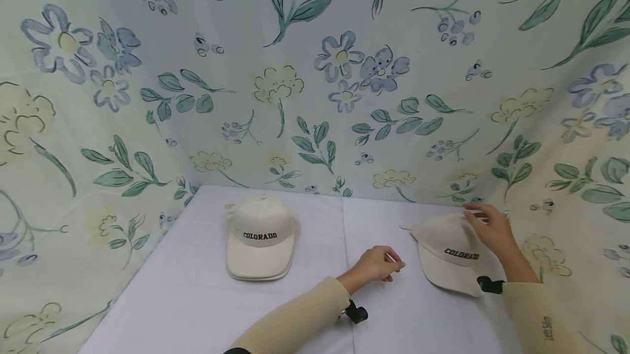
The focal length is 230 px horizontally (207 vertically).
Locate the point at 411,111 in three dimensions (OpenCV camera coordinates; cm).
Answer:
(25.9, -18.5, 59.3)

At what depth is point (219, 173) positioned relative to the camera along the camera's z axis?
2.549 feet

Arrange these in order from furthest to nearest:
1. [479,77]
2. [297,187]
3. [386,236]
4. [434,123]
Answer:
[297,187] > [386,236] > [434,123] > [479,77]

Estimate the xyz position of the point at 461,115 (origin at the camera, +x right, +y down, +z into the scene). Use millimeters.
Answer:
(385, -175, 589)

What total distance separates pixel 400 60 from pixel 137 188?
0.683m

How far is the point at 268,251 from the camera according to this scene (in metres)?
0.586

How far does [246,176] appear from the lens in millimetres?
776

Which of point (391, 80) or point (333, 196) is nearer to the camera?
point (391, 80)

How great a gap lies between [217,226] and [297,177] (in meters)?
0.296

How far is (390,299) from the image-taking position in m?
0.572

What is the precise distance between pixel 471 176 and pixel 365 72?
497mm

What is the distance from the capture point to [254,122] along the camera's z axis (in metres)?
0.628

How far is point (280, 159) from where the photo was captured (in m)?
0.717

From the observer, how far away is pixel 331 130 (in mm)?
644

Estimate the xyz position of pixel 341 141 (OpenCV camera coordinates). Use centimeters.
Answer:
(9.0, -11.2, 66.6)

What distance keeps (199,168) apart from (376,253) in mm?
613

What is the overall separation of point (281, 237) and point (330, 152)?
30.7 cm

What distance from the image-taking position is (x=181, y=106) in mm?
611

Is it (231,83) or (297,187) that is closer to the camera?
(231,83)

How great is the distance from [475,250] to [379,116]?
0.462 metres

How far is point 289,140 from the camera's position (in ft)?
2.184

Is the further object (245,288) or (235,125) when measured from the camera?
(235,125)

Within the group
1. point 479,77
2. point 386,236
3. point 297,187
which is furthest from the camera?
point 297,187
